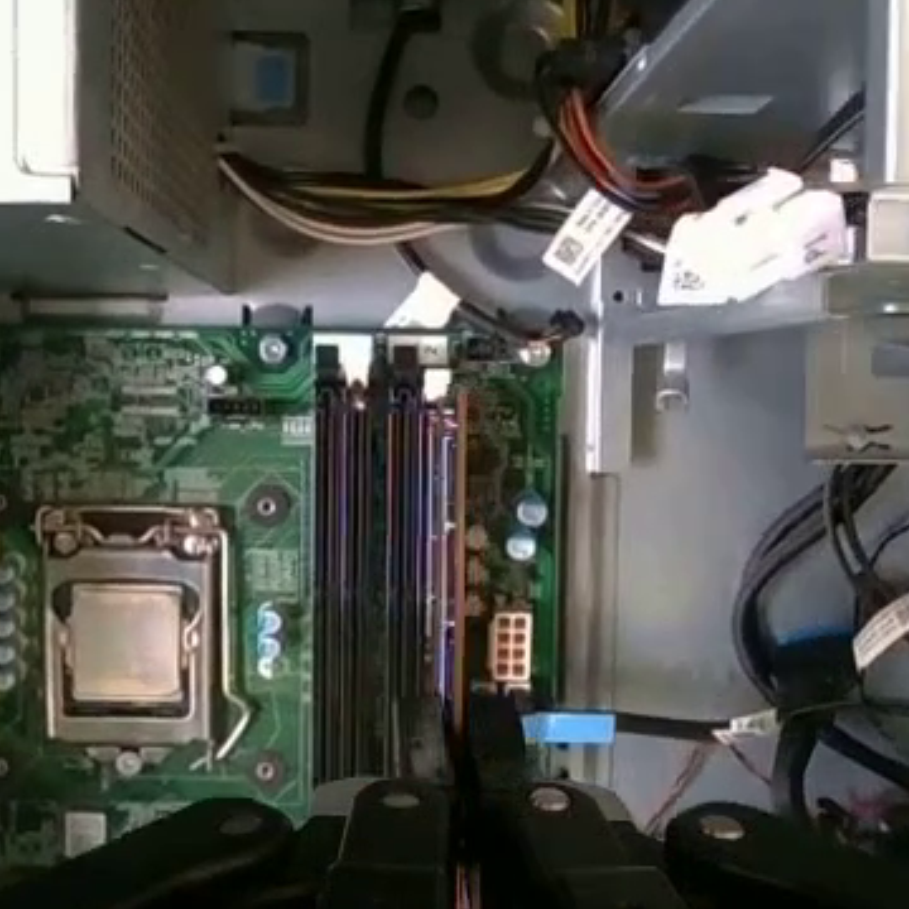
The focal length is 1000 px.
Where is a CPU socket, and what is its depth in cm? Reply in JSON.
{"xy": [135, 576], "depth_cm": 27.4}
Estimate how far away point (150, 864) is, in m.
0.10
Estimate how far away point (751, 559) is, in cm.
29.3
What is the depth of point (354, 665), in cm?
27.3
